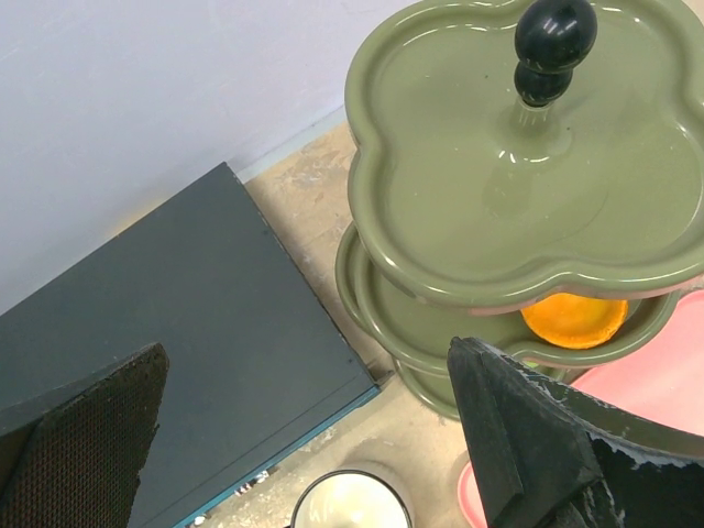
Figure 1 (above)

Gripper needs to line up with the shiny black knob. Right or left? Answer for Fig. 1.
right
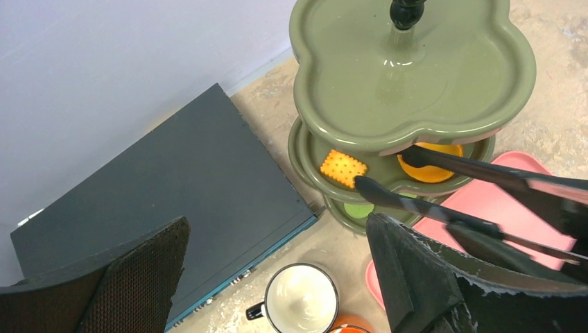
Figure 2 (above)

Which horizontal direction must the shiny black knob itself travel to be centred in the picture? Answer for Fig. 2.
left
